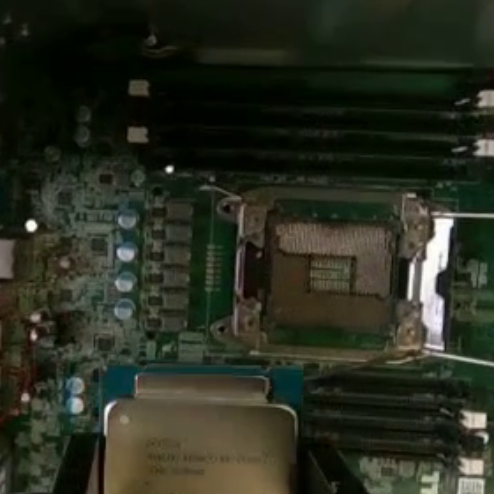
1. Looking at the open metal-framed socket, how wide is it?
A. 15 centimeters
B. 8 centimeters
B
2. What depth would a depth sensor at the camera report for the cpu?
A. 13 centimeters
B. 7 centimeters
A
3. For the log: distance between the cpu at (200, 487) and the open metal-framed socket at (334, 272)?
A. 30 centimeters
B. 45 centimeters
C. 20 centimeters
C
